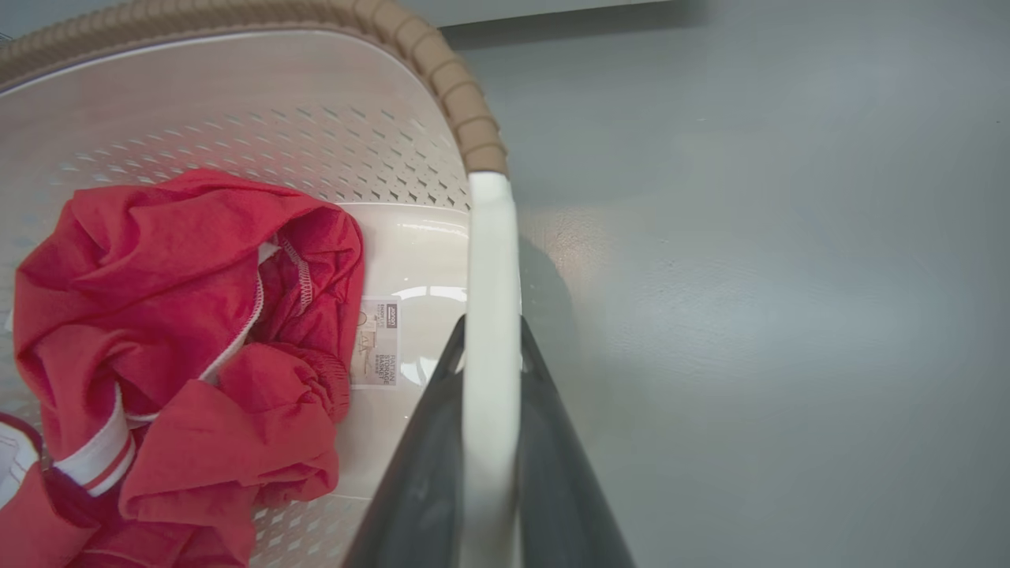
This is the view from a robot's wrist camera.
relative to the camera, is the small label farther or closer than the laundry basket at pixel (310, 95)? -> Farther
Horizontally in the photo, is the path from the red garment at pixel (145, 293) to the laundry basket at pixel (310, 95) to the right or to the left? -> Right
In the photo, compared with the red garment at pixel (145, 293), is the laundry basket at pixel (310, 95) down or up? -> Up
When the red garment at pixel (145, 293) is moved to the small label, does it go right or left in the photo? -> Right
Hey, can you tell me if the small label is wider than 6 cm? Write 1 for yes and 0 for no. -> 0
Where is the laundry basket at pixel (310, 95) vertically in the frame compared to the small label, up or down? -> Up
